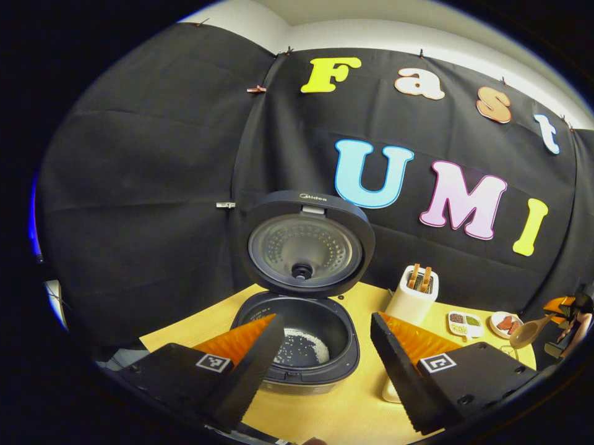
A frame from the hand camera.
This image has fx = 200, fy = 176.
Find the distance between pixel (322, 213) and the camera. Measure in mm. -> ~271 mm.
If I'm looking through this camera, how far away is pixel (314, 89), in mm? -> ~787 mm.
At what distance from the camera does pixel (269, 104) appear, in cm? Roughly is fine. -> ~89 cm.
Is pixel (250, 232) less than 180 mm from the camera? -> No.
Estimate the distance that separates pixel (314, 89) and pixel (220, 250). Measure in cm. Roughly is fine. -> ~106 cm.
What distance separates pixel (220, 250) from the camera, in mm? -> ~1001 mm.
